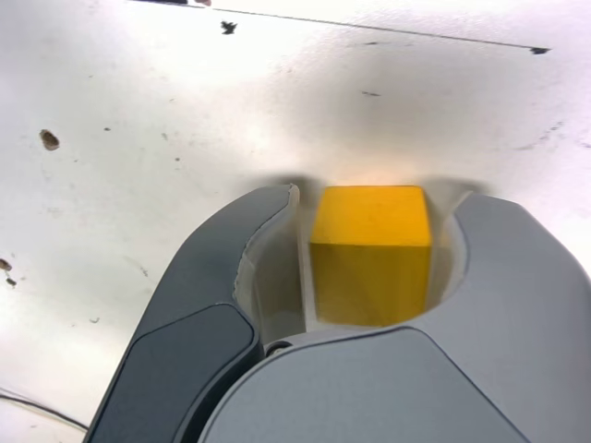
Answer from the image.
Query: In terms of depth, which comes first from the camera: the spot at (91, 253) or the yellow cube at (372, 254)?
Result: the yellow cube at (372, 254)
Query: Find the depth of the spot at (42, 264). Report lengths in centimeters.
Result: approx. 22.3cm
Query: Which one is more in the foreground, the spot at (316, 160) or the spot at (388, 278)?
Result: the spot at (388, 278)
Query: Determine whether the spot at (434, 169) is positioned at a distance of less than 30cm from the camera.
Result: yes
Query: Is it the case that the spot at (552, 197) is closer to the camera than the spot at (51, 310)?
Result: yes
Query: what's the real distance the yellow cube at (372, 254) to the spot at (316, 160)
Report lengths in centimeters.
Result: approx. 4.9cm
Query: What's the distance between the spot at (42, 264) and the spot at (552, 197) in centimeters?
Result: approx. 27.3cm
